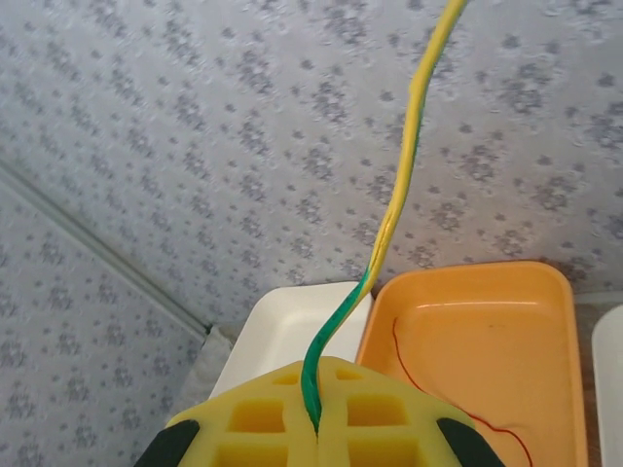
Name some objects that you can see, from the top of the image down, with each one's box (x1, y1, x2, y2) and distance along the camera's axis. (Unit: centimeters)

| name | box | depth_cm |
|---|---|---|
| orange plastic tray | [357, 262, 588, 467] | 48.9 |
| white plastic tray | [210, 282, 373, 398] | 73.4 |

